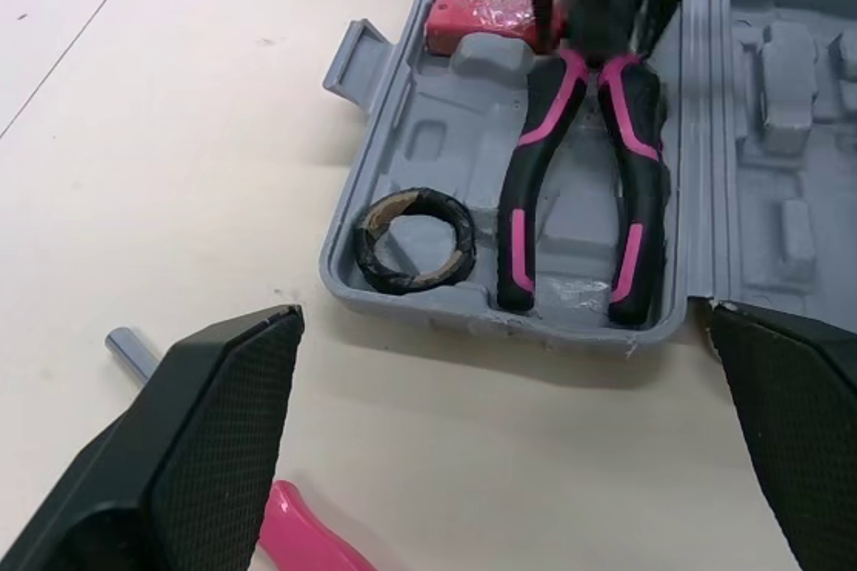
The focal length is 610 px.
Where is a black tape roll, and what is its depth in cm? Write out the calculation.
Position in the image: (428, 202)
Edges: (356, 254), (473, 226)
Size in the image = √((473 - 356)² + (254 - 226)²) = 120 px
Actual size ≈ 4.2 cm
Depth = focal length · actual size / size in the image = 610 · 4.2 / 120 = 21.4 cm
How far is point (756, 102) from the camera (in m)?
0.238
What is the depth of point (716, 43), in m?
0.252
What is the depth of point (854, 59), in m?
0.238
